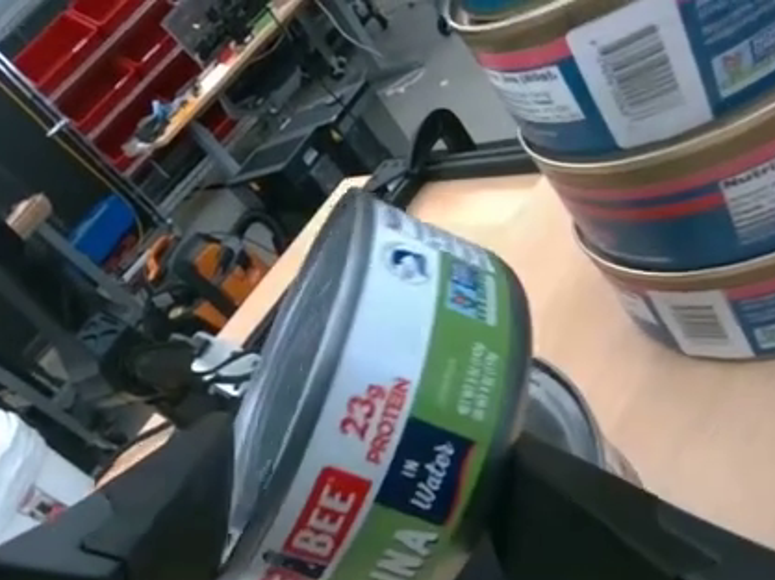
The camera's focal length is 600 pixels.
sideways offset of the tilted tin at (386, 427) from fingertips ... right: 1 millimetre
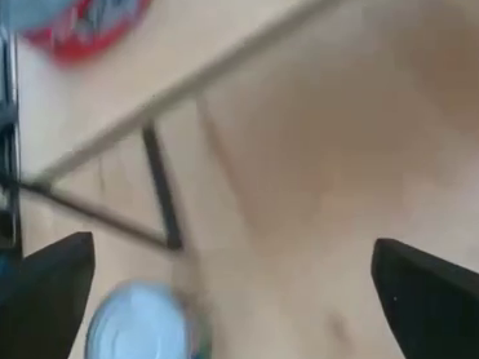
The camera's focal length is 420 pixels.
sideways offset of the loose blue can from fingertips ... left: 45 millimetres
